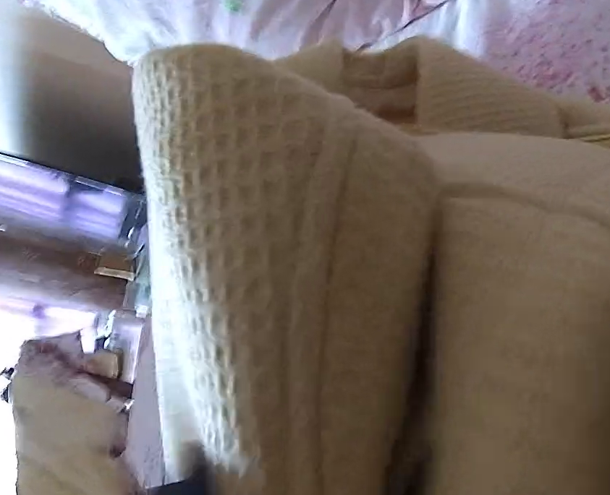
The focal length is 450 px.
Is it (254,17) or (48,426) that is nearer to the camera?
(254,17)

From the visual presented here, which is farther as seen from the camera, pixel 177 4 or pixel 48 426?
pixel 48 426

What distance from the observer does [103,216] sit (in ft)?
9.98

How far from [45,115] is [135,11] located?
27.59 inches

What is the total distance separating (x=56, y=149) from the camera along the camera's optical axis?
3.139 ft

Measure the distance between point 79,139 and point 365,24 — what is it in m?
0.90

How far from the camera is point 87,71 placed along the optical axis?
0.77 m

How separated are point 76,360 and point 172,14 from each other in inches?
27.25

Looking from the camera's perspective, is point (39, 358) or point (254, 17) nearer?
point (254, 17)

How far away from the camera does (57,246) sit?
2617 mm

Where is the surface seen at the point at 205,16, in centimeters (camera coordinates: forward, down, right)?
(38.6, -22.8, -10.2)

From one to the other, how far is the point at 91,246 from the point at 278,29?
2725mm

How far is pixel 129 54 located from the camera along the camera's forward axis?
50.9cm

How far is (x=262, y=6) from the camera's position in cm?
35.3

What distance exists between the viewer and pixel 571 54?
0.634 ft

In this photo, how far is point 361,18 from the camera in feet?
1.13

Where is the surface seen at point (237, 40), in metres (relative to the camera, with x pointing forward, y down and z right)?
(0.395, -0.201, -0.069)

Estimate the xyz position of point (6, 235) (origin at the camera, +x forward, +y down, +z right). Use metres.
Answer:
(2.481, -0.185, -1.976)

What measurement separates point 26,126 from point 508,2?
1.10 meters

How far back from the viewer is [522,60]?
22.1 centimetres

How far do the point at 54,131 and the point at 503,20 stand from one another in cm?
105.4
